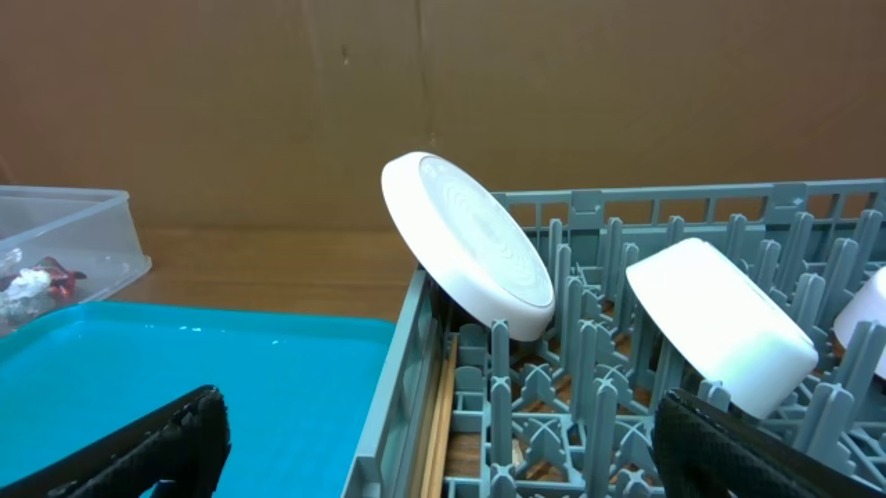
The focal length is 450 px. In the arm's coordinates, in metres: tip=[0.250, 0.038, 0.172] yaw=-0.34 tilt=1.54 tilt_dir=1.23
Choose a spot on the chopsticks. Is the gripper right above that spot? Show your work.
Chopsticks: at (443, 407)
Spot straight below the gripper: below the image
Gap right in the image: about -0.008 m
Gap up in the image: about 0.153 m
Image right, in the arm's axes = (cos(yaw), sin(yaw)) = (cos(-0.34), sin(-0.34)) = (0.943, -0.333)
Image up, in the arm's axes = (-sin(yaw), cos(yaw)) = (0.333, 0.943)
Move = gap right * image right + gap up * image up = -0.008 * (0.943, -0.333) + 0.153 * (0.333, 0.943) = (0.043, 0.147) m
New position = tip + move = (0.250, 0.038) + (0.043, 0.147) = (0.293, 0.185) m
Length of the move = sqrt(0.043^2 + 0.147^2) = 0.153 m
Lined up (within 0.02 m)? 0.153 >= 0.02, so no
